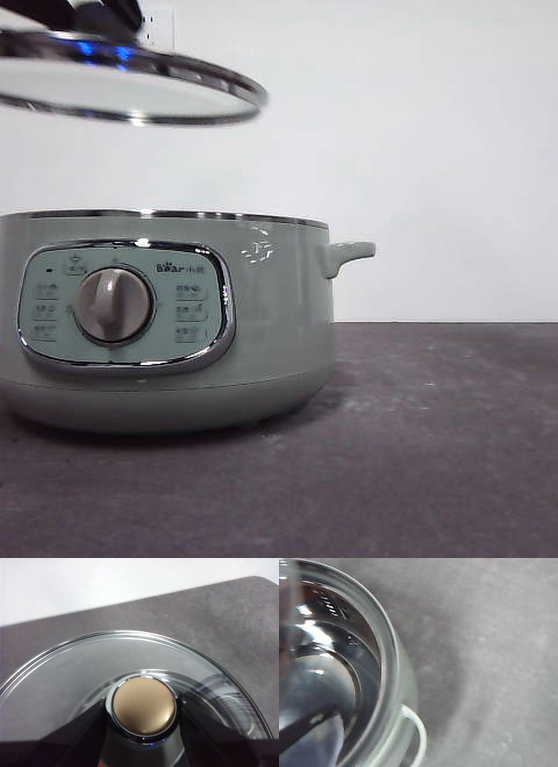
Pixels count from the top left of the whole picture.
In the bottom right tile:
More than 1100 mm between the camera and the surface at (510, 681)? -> No.
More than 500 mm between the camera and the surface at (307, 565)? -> No.
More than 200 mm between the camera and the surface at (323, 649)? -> Yes.
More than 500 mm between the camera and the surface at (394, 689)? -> No.
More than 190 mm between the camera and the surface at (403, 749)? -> Yes.
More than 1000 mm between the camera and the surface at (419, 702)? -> No.
